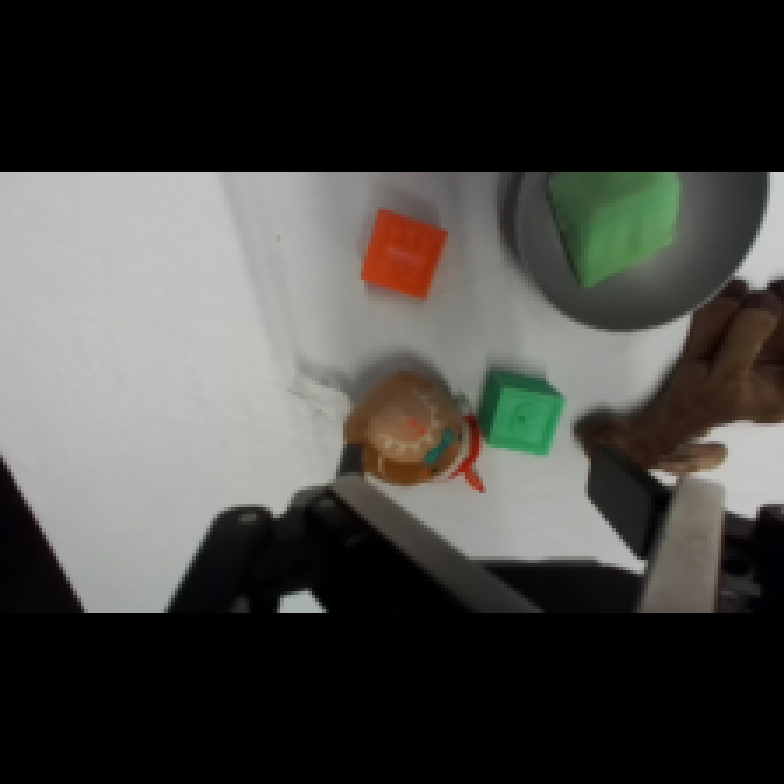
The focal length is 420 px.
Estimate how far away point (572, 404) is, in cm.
42.1
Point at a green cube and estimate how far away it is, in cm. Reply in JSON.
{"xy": [523, 414], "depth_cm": 37.3}
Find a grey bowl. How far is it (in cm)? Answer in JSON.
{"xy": [544, 264], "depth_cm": 37.1}
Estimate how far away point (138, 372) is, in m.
0.424
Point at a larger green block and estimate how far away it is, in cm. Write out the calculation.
Location: (614, 225)
Edge pixels: (558, 229), (673, 229)
Apparent size = 673 - 558 = 115 px
True size ~ 9.2 cm
Distance from the camera = focal length * true size / apparent size = 420 * 9.2 / 115 = 33.6 cm
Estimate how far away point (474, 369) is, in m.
0.413
